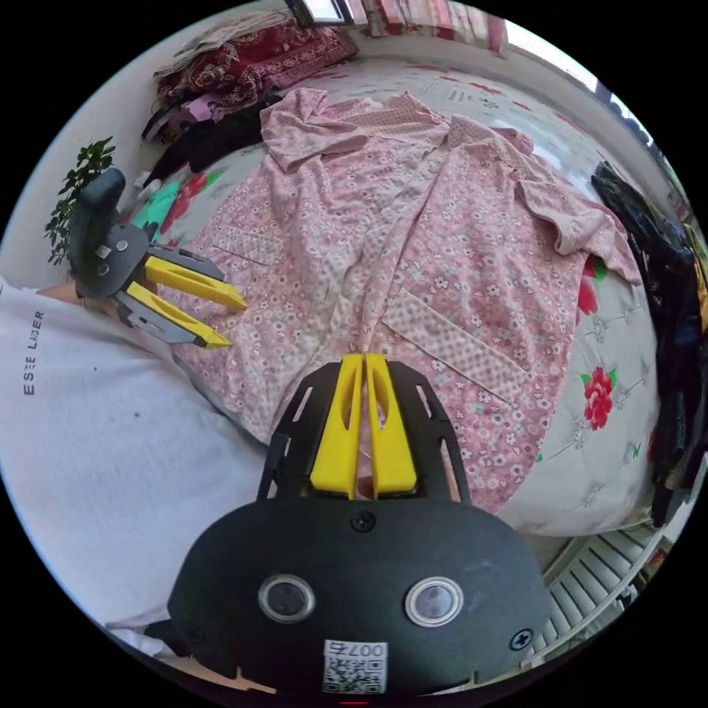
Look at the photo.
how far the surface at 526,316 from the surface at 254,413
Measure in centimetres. 27.9
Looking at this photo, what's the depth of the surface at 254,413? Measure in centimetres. 18.5
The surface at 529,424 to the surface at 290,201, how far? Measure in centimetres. 35.6
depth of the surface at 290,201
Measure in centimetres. 20.7
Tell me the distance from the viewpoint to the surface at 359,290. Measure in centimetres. 17.8
